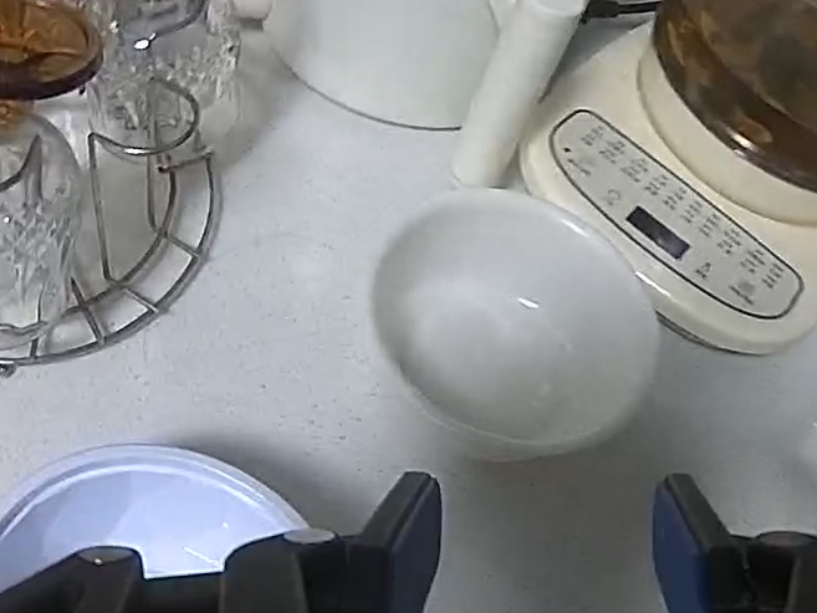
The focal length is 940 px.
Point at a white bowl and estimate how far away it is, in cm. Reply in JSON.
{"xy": [512, 321], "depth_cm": 41.9}
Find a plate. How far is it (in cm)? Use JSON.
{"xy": [174, 506], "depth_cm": 29.2}
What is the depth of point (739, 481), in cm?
41.2
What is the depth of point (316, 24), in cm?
42.5
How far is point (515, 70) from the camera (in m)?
0.370
